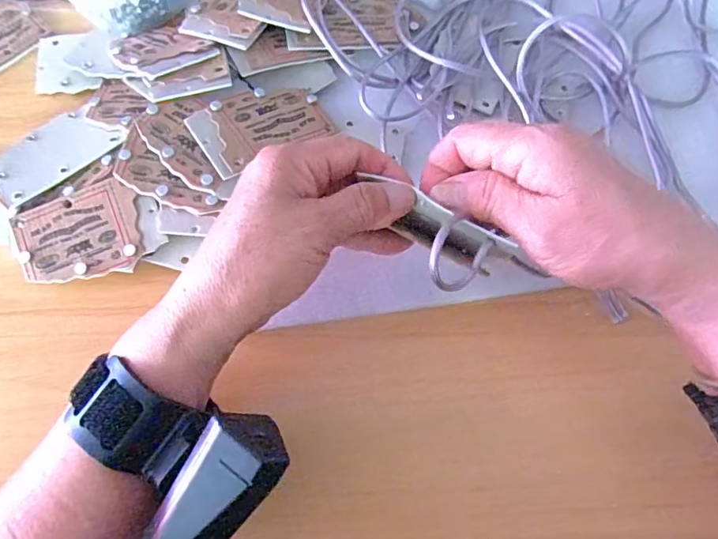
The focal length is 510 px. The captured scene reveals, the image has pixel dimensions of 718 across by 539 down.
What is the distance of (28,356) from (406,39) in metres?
0.313

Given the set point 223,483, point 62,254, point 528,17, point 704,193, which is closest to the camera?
point 223,483

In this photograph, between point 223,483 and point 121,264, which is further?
point 121,264

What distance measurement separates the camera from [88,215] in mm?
291

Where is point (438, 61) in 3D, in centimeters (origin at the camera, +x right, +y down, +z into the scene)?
(5.2, -13.7, 33.8)

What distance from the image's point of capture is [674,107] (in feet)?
1.160

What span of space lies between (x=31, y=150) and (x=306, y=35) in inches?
7.75

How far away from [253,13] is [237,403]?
253 millimetres

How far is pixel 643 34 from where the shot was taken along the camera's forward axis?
37.6cm

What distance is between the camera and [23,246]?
0.930 ft

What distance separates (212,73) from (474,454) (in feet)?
0.907

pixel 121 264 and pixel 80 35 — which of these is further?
pixel 80 35

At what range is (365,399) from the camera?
0.290 meters

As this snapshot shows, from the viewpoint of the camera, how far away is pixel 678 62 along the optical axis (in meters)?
0.366

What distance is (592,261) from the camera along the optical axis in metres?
0.218

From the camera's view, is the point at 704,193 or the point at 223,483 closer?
the point at 223,483

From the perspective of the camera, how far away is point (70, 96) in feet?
1.131

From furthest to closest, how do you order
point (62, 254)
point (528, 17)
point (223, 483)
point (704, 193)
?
point (528, 17)
point (704, 193)
point (62, 254)
point (223, 483)

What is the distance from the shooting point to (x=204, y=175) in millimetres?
293

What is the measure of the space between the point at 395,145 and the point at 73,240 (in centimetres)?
20.7

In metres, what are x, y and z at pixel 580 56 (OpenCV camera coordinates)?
(0.149, -0.144, 0.357)

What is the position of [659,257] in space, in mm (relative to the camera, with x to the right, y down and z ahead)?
(119, -5, 212)

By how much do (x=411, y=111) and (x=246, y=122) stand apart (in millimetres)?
105
